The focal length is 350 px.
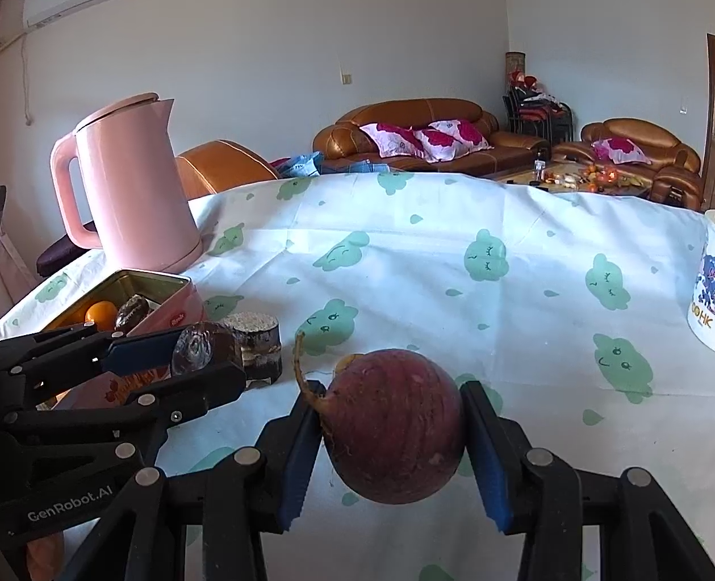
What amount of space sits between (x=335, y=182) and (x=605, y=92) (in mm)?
4159

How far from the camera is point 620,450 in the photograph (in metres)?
0.131

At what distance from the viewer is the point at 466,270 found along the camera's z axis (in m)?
0.310

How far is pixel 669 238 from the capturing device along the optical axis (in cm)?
24.2

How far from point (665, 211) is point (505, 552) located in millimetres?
364

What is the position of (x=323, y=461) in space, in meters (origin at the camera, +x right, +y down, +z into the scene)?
(-0.019, 0.089, 0.166)

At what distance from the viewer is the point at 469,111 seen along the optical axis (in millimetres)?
3085

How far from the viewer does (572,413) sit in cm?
16.1

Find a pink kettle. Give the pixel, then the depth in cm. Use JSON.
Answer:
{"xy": [131, 187], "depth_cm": 33.2}

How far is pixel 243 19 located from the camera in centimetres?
192.1

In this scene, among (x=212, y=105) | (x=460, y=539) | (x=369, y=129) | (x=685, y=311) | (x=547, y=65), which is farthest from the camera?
(x=547, y=65)

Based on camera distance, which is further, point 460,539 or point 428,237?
point 428,237

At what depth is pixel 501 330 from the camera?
0.768 ft

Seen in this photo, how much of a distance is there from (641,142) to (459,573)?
382.7cm

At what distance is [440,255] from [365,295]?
0.092 metres

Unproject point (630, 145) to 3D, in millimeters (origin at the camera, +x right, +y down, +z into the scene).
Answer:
(2464, -1378, 2273)

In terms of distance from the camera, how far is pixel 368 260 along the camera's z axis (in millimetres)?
345

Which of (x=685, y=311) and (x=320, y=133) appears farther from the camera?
(x=320, y=133)

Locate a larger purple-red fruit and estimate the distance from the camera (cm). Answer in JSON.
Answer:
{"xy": [395, 431], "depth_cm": 8.7}
